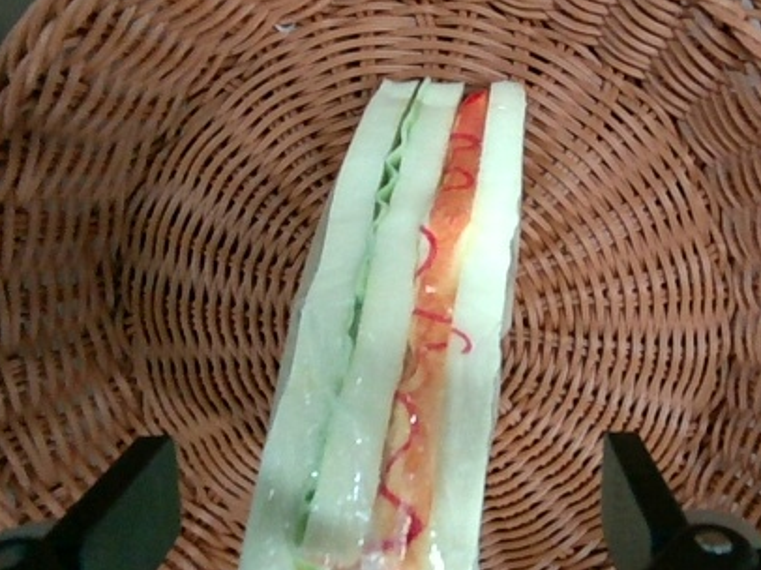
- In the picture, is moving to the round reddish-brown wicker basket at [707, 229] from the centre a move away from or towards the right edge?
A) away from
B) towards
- B)
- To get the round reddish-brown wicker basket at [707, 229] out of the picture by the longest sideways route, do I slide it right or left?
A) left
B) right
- A)
